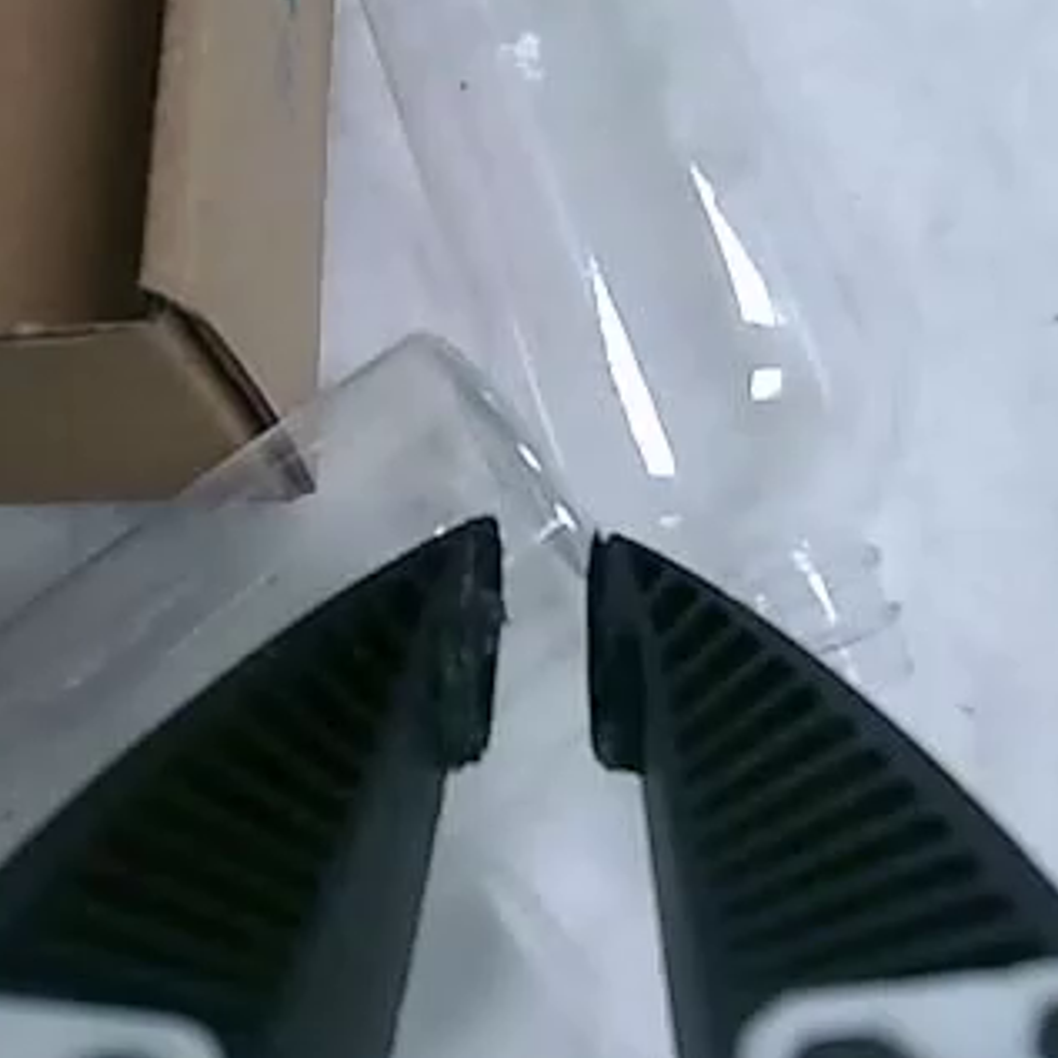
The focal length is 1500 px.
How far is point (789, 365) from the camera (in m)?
0.18
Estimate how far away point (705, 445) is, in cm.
18.0
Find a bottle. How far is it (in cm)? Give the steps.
Location: (622, 201)
Edge pixels: (468, 271), (782, 149)
Size in the image = sqrt((782 - 468)**2 + (271 - 149)**2) = 337 px
Real size ~ 4.3 cm
Depth = focal length * real size / size in the image = 1500 * 4.3 / 337 = 19.1 cm
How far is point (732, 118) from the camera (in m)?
0.20
